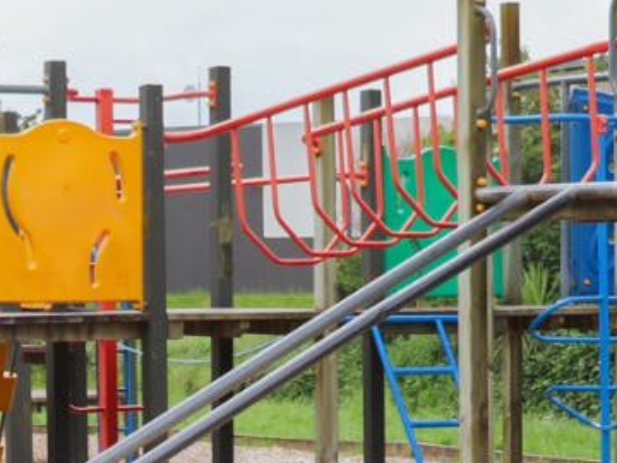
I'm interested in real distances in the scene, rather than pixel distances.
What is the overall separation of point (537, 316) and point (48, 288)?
2.58 metres

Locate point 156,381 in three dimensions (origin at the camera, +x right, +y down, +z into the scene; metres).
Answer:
(-0.67, 0.66, 9.85)

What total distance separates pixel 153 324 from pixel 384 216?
132 cm

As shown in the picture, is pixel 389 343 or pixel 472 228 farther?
pixel 389 343

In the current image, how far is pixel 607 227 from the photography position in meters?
10.2

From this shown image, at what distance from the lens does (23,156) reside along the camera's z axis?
9.42 metres

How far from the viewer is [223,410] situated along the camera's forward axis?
6220 mm

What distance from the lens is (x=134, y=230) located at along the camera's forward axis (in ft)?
31.8

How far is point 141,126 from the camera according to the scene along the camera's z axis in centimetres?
946

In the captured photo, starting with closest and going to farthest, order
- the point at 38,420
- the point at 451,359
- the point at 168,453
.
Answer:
the point at 168,453
the point at 451,359
the point at 38,420

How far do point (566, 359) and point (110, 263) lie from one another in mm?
9658

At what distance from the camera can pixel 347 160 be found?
379 inches

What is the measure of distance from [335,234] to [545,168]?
2.90 m

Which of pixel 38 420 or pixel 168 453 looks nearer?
pixel 168 453

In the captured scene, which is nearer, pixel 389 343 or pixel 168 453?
pixel 168 453

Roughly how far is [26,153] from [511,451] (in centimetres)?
311

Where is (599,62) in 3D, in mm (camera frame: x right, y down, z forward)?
(2193, -1278, 17189)

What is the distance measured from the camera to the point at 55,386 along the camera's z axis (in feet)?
33.4

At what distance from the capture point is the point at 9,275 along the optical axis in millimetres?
9513

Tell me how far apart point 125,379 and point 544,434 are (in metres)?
3.56

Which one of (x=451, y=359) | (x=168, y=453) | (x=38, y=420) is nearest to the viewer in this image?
(x=168, y=453)

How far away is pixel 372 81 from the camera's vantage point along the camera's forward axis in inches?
387

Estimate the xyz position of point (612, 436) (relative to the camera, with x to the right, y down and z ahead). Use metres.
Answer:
(1.67, 1.13, 12.51)
